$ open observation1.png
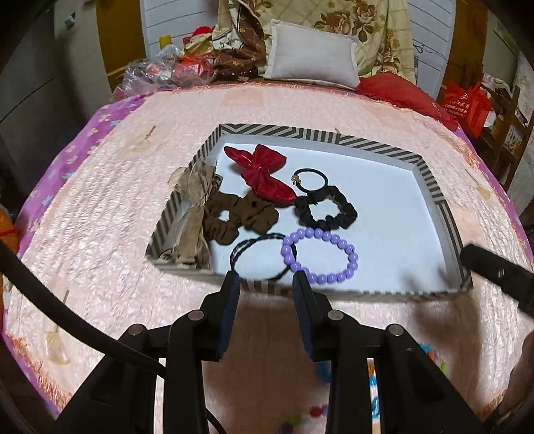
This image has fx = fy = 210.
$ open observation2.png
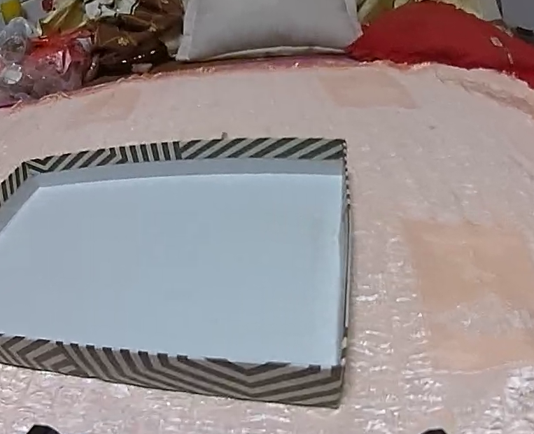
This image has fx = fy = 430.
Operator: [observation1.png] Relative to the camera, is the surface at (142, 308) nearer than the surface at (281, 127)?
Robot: Yes
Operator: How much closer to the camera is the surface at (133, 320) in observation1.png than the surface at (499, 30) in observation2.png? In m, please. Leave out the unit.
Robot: 0.500
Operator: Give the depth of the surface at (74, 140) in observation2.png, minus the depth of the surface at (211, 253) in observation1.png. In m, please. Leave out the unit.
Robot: 0.338
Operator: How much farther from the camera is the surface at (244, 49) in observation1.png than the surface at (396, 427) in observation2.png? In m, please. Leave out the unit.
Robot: 0.428
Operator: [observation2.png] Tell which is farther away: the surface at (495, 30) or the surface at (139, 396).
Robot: surface at (495, 30)
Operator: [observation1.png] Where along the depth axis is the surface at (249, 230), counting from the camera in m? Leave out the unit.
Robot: 0.210
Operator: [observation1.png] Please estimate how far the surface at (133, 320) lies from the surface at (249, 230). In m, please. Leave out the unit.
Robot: 0.151
